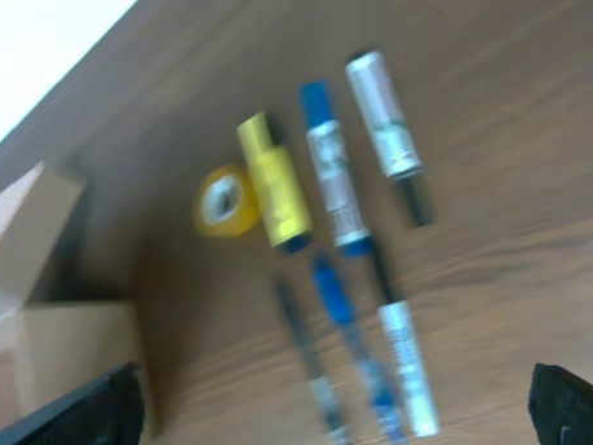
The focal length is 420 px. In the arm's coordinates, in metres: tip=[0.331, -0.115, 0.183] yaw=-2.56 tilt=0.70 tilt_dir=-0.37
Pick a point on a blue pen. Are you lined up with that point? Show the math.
Blue pen: at (328, 286)
Going straight down, the gripper lands at: (475, 319)
Gap right in the image: about -0.102 m
Gap up in the image: about 0.020 m
Image right, in the arm's axes = (cos(yaw), sin(yaw)) = (cos(-2.56), sin(-2.56)) = (-0.836, -0.549)
Image up, in the arm's axes = (-sin(yaw), cos(yaw)) = (0.549, -0.836)
Move = gap right * image right + gap up * image up = -0.102 * (-0.836, -0.549) + 0.020 * (0.549, -0.836) = (0.096, 0.039) m
Target = tip + move = (0.331, -0.115) + (0.096, 0.039) = (0.427, -0.076) m
Distance to move = sqrt(0.096^2 + 0.039^2) = 0.104 m
Lined up (within 0.02 m)? 0.104 >= 0.02, so no
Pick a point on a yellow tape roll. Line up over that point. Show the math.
Yellow tape roll: at (225, 211)
Going straight down, the gripper lands at: (475, 319)
Gap right in the image: about -0.198 m
Gap up in the image: about 0.082 m
Image right, in the arm's axes = (cos(yaw), sin(yaw)) = (cos(-2.56), sin(-2.56)) = (-0.836, -0.549)
Image up, in the arm's axes = (-sin(yaw), cos(yaw)) = (0.549, -0.836)
Move = gap right * image right + gap up * image up = -0.198 * (-0.836, -0.549) + 0.082 * (0.549, -0.836) = (0.211, 0.040) m
Target = tip + move = (0.331, -0.115) + (0.211, 0.040) = (0.542, -0.075) m
Distance to move = sqrt(0.211^2 + 0.040^2) = 0.215 m
Lined up before moving (within 0.02 m)? 0.215 >= 0.02, so no
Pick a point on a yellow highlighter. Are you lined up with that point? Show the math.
Yellow highlighter: at (283, 207)
Going straight down, the gripper lands at: (475, 319)
Gap right in the image: about -0.139 m
Gap up in the image: about 0.081 m
Image right, in the arm's axes = (cos(yaw), sin(yaw)) = (cos(-2.56), sin(-2.56)) = (-0.836, -0.549)
Image up, in the arm's axes = (-sin(yaw), cos(yaw)) = (0.549, -0.836)
Move = gap right * image right + gap up * image up = -0.139 * (-0.836, -0.549) + 0.081 * (0.549, -0.836) = (0.161, 0.009) m
Target = tip + move = (0.331, -0.115) + (0.161, 0.009) = (0.492, -0.106) m
Distance to move = sqrt(0.161^2 + 0.009^2) = 0.161 m
Lined up (within 0.02 m)? 0.161 >= 0.02, so no
